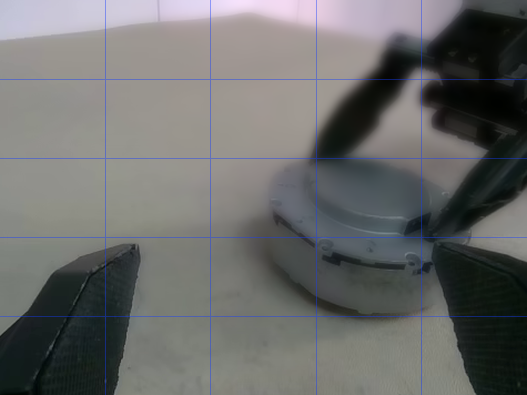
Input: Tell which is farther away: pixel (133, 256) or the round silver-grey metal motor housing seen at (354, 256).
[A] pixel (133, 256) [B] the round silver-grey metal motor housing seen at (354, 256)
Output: [B]
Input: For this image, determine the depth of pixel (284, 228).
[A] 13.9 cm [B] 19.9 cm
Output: [B]
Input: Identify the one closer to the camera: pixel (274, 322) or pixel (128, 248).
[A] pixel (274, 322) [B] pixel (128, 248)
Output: [B]
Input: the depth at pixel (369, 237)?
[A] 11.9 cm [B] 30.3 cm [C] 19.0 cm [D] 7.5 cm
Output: [C]
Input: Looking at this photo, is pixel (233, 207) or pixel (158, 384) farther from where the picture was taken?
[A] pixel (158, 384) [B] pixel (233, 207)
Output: [B]
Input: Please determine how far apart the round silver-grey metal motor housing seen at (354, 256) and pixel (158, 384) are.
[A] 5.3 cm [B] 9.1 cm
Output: [B]
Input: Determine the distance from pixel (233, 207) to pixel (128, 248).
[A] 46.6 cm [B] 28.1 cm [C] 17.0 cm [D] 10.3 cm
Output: [C]
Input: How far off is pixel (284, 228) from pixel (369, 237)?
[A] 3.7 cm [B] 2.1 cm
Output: [A]
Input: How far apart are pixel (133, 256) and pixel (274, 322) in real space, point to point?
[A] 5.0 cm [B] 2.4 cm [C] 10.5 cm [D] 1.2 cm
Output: [C]
